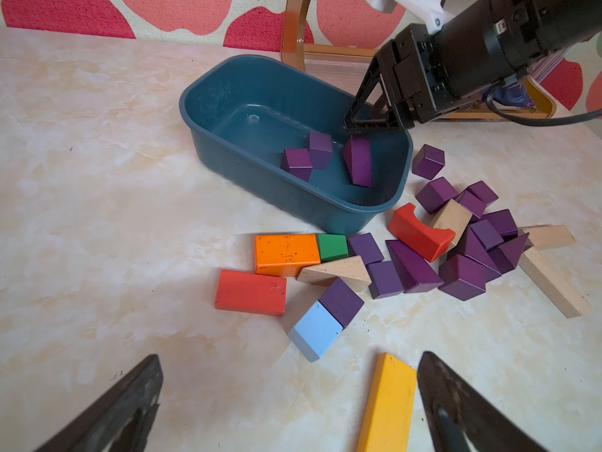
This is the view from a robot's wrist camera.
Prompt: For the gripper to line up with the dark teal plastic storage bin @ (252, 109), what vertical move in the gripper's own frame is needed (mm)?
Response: Shift 58mm up to line up.

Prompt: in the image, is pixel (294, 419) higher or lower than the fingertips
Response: Pixel (294, 419) is lower in the image.

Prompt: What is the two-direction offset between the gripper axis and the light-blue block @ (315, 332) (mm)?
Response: You'd move 22mm to the right and 74mm down.

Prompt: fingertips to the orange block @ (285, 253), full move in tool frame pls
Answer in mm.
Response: Go 2mm to the left, 40mm down and 130mm forward.

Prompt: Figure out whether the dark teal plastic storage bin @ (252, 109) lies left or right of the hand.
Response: Pretty sure it's left.

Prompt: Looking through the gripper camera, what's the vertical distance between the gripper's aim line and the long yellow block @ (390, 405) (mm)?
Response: 118mm down in the wrist view.

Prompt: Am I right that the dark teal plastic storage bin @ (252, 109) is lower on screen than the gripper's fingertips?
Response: No.

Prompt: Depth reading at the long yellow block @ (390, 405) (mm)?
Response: Estimated at 194mm.

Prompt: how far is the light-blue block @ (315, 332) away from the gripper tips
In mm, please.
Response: About 109mm straight-line.

